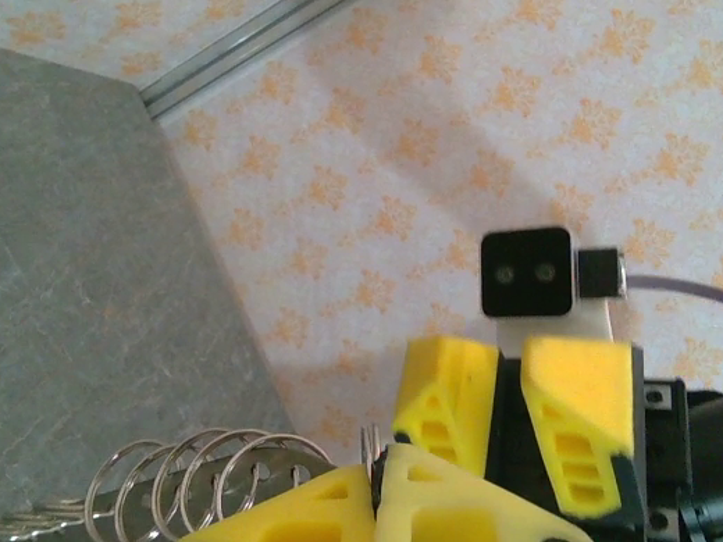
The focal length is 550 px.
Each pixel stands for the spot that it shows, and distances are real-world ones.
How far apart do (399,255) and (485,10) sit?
290mm

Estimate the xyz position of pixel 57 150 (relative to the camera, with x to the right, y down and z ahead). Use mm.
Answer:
(-283, -112, 512)

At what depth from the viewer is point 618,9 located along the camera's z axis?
1.853ft

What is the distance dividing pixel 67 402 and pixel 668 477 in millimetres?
402

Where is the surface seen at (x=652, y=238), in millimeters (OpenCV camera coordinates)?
(316, -35, 586)

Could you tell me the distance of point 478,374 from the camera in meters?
0.188

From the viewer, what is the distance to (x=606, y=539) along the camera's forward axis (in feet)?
0.589

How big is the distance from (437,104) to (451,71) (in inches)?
1.54

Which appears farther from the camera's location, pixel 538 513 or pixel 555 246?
pixel 555 246

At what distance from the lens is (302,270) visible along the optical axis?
704 mm

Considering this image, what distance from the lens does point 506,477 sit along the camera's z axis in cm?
20.7

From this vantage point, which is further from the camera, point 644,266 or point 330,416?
point 330,416

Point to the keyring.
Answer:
(196, 487)

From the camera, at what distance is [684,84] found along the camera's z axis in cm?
55.7

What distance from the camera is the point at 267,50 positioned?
66.5 cm

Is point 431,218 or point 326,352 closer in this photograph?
point 431,218

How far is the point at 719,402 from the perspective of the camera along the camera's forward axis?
0.259 m

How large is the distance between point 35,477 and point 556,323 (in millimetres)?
354
